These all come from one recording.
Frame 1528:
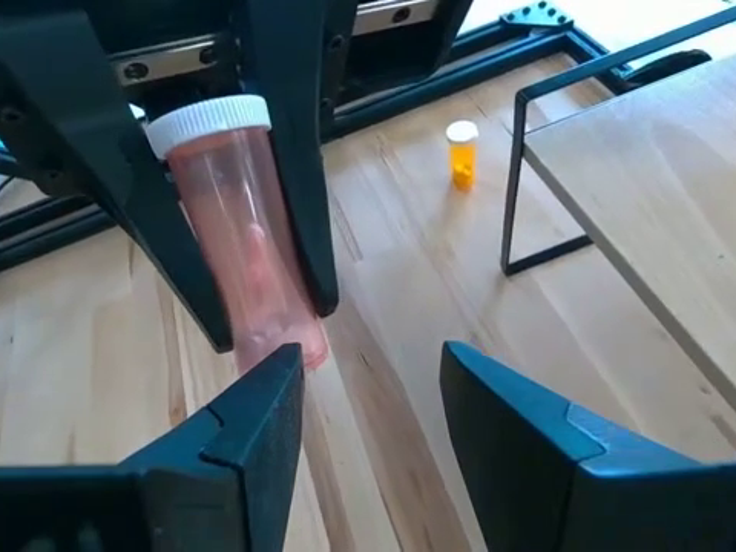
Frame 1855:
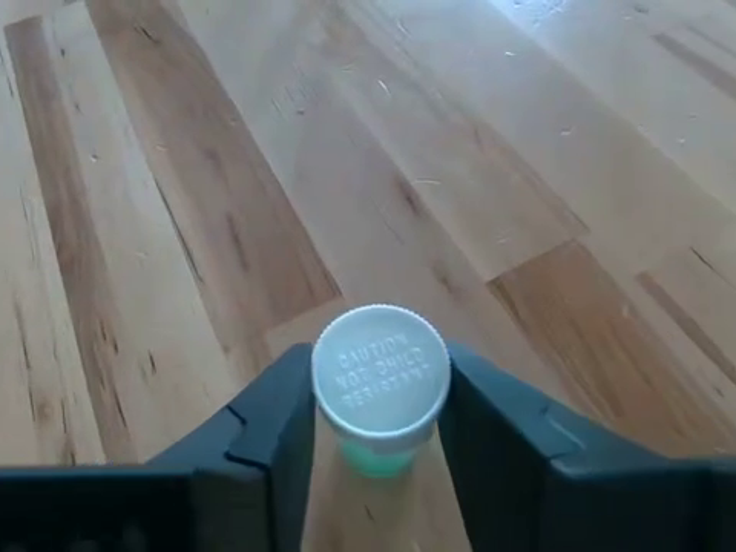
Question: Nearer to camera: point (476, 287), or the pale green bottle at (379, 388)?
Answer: The pale green bottle at (379, 388).

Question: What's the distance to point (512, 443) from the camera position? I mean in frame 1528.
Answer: 7 centimeters.

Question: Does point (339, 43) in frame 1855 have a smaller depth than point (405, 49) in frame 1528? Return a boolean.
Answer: False

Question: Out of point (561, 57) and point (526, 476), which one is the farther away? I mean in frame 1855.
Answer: Point (561, 57).

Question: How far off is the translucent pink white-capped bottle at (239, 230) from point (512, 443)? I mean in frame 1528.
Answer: 7 centimeters.

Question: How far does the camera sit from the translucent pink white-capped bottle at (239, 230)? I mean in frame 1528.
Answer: 11 centimeters.

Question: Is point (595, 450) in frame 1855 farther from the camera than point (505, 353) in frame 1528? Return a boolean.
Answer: False

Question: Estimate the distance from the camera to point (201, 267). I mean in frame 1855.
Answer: 18 centimeters.

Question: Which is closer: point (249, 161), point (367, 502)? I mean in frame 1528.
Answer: Point (249, 161).

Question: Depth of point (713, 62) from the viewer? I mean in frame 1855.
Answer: 22 centimeters.

